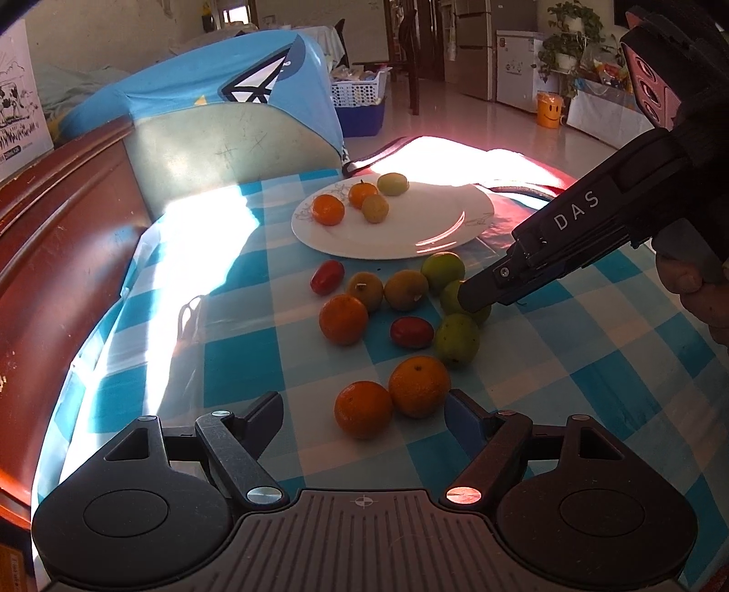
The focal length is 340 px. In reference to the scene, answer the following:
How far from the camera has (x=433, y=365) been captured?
0.174 meters

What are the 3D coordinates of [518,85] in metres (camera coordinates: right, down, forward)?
(1.264, -1.898, 2.140)

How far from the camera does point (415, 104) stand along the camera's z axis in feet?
6.764

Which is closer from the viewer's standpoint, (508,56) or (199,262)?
(199,262)

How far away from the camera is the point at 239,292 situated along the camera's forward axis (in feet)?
0.895

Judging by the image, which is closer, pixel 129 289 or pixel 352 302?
pixel 352 302

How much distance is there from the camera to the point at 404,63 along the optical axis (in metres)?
1.857

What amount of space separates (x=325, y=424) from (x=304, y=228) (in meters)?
0.199

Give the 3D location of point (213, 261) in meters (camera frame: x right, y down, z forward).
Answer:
(-0.154, -0.054, 0.317)

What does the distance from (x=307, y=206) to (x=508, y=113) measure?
2.666 meters

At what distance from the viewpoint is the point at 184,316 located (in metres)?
0.259

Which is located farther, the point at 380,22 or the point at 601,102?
the point at 380,22

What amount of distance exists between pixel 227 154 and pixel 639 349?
532mm

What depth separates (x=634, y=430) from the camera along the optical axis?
0.490 feet

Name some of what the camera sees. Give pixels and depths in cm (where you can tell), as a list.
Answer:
- white plate (438,232): 29.8 cm
- blue-covered cushion (193,74): 33.0 cm
- dark wooden headboard (59,237)

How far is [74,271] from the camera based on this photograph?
0.752ft

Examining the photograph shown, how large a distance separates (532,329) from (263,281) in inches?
8.53

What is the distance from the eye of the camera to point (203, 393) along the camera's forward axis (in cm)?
20.1
